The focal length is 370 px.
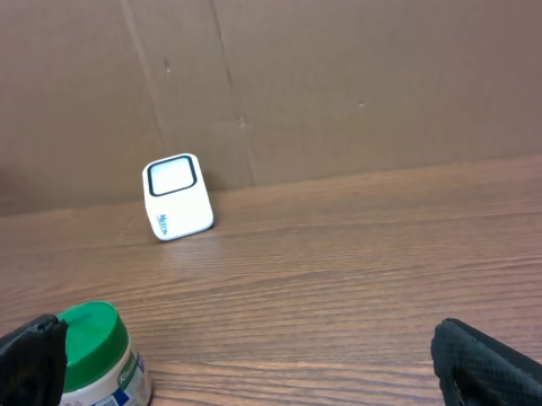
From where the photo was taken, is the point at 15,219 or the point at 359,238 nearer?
the point at 359,238

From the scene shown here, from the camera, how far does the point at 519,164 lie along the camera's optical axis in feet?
1.76

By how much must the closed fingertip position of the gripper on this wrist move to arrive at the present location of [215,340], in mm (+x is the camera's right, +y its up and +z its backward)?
(-49, -94, -247)

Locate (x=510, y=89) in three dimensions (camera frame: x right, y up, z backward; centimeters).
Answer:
(33.6, 15.9, -51.9)

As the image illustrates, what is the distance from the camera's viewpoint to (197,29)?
1.806 ft

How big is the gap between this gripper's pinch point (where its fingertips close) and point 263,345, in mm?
249

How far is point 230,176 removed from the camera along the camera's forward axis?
0.66 meters

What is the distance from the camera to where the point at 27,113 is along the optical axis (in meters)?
0.67

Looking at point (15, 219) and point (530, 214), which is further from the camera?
point (15, 219)

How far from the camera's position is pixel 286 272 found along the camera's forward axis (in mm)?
414

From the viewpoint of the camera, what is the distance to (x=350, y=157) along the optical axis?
604 millimetres

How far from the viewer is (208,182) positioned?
0.67m

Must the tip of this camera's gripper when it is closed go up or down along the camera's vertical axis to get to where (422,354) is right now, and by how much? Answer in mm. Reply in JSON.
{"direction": "down", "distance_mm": 84}

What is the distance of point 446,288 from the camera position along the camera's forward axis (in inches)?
13.69

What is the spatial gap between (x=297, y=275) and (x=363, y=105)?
29.9 cm

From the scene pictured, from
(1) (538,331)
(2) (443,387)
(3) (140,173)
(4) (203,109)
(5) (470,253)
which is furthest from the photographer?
(3) (140,173)

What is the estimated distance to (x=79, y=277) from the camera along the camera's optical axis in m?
0.49

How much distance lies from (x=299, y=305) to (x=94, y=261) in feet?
1.07

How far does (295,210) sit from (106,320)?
1.077 feet

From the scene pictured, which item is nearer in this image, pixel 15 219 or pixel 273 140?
pixel 273 140

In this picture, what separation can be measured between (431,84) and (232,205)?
0.35m

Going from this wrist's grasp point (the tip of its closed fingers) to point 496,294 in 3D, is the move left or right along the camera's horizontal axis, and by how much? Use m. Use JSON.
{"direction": "right", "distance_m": 0.202}

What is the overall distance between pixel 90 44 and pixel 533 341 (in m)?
0.69

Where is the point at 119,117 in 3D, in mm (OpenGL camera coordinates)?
(-270, 152, -640)

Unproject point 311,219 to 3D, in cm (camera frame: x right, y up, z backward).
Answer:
(5.5, -2.3, -51.2)

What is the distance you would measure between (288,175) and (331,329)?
351 millimetres

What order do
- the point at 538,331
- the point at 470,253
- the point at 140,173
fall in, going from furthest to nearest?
the point at 140,173 > the point at 470,253 > the point at 538,331
